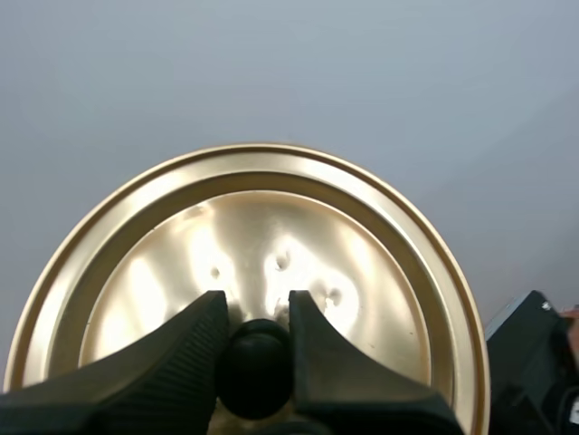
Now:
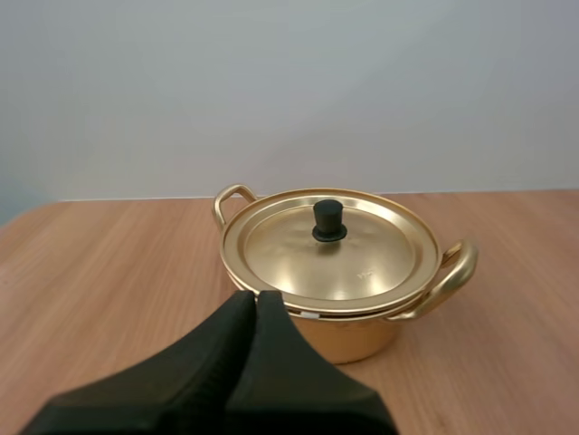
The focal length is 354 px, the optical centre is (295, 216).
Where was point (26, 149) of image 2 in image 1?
out of view
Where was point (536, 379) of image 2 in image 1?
out of view
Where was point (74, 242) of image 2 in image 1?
out of view
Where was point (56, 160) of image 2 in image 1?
out of view
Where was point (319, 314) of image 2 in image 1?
out of view
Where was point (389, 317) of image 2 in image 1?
out of view
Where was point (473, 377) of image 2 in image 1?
out of view
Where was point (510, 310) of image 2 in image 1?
out of view
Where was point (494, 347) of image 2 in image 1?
out of view
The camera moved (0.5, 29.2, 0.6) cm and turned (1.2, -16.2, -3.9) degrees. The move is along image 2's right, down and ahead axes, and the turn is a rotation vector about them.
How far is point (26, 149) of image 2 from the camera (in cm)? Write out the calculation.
Match in image 1: out of view, so can't triangulate
Estimated depth ≈ 45.8 cm
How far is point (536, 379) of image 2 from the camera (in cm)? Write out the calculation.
Match in image 1: out of view, so can't triangulate
Estimated depth ≈ 24.8 cm
